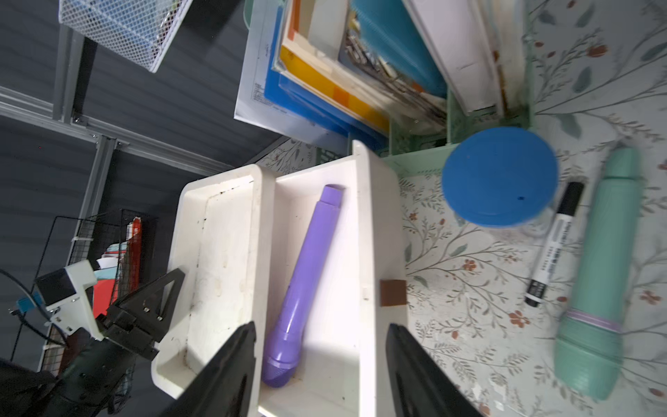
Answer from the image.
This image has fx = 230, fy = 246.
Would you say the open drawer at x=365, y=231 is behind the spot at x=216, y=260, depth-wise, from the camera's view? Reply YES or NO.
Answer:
NO.
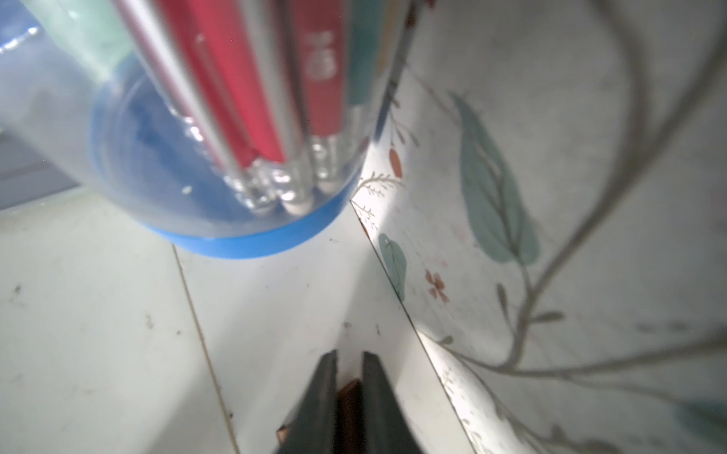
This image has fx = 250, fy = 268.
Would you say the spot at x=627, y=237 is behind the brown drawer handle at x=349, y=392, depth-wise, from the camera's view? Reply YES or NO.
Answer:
NO.
